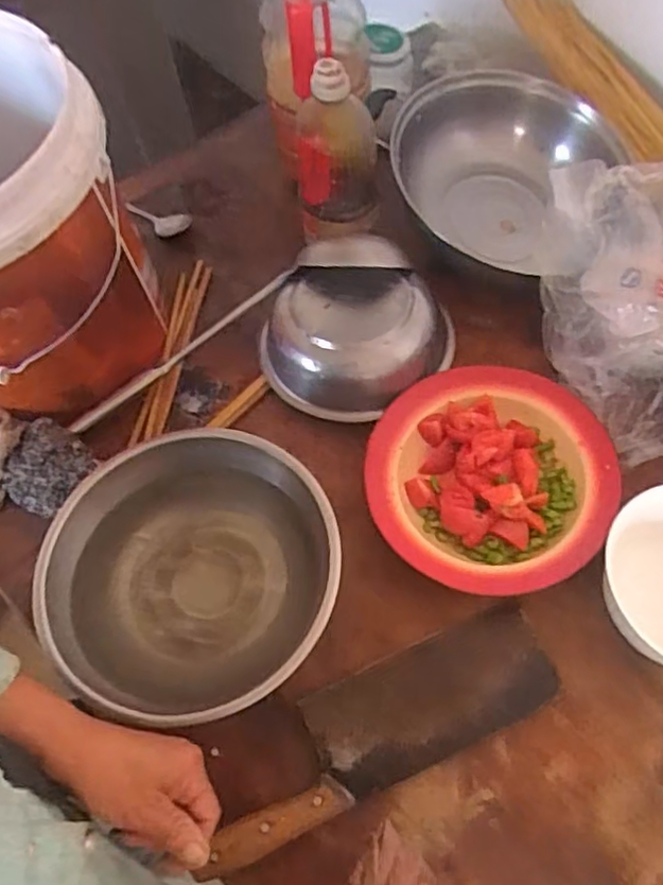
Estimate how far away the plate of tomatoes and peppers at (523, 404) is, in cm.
61.4
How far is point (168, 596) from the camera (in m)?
0.526
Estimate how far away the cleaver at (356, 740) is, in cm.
55.1
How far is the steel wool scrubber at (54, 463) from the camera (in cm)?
60.9
